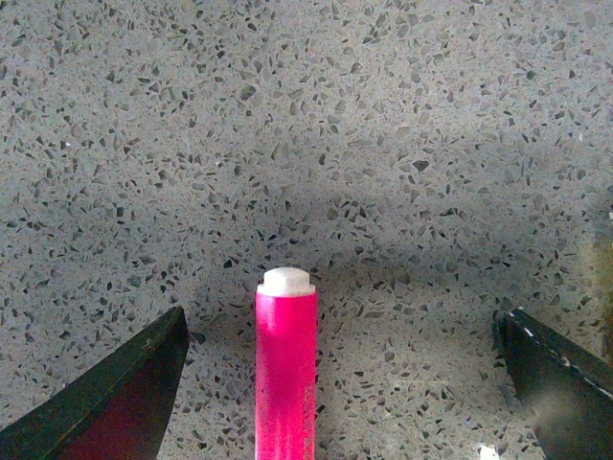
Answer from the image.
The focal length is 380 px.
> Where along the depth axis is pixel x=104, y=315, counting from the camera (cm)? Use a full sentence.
The z-distance from the camera to pixel x=104, y=315 is 10.7 centimetres.
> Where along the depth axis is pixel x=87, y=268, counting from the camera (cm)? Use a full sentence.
The z-distance from the camera to pixel x=87, y=268 is 10.8 centimetres.
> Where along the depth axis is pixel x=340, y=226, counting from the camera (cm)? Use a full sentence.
The z-distance from the camera to pixel x=340, y=226 is 10.4 centimetres.
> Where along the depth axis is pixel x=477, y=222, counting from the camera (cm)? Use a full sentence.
The z-distance from the camera to pixel x=477, y=222 is 10.1 centimetres.
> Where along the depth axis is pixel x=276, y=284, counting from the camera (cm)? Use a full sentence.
The z-distance from the camera to pixel x=276, y=284 is 9.4 centimetres.
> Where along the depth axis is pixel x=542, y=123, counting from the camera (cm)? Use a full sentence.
The z-distance from the camera to pixel x=542, y=123 is 10.1 centimetres.
